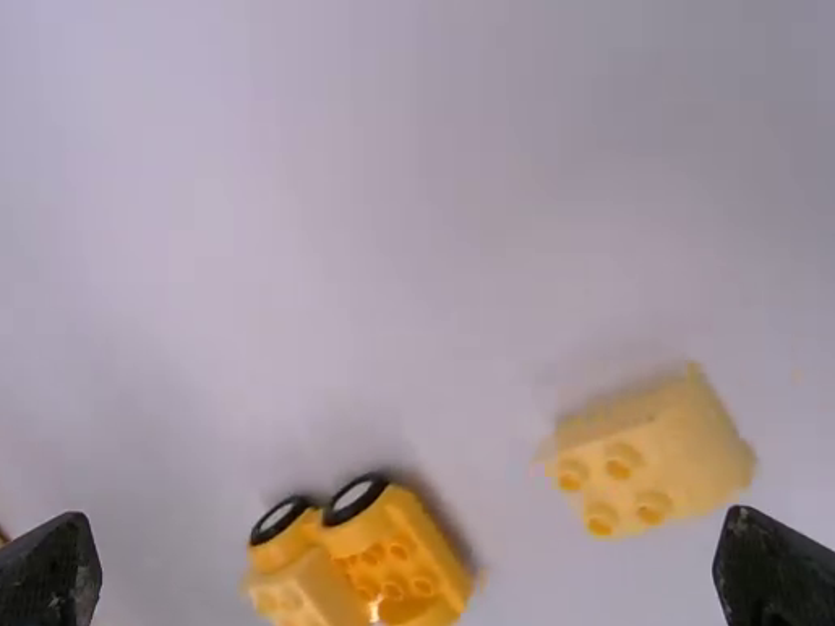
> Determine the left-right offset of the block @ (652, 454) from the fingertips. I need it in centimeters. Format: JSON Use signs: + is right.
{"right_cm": 6.4}
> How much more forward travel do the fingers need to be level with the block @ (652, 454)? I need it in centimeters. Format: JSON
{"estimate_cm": 6.4}
